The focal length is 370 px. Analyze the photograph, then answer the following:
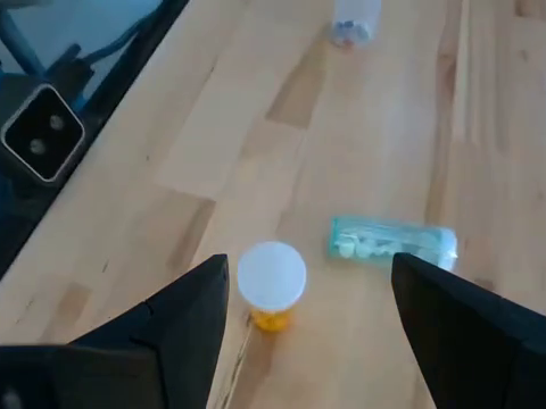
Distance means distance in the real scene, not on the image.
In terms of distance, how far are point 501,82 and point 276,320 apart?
0.799 feet

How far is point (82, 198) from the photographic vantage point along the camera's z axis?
22.3 cm

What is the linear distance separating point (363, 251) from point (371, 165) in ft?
0.212

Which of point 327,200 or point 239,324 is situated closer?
point 239,324

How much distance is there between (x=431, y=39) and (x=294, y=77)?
0.121 metres

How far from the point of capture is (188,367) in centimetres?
7.2

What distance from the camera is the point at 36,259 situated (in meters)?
0.204

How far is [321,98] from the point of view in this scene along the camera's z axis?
0.860 feet

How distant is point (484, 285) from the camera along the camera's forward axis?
19.6 centimetres

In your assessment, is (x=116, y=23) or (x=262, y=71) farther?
(x=116, y=23)

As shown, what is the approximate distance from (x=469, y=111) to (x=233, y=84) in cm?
16.9

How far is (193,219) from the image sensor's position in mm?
215

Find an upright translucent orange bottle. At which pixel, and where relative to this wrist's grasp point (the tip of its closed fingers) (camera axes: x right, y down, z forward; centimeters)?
(273, 282), offset (-1.3, 1.0, 2.8)

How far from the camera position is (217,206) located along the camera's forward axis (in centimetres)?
22.0

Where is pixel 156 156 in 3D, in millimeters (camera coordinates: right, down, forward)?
(-74, -31, 238)

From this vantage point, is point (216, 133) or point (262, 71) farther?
point (262, 71)

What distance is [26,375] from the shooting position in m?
0.036

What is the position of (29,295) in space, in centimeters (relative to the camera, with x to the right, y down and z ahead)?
(-12.7, 4.8, 19.4)
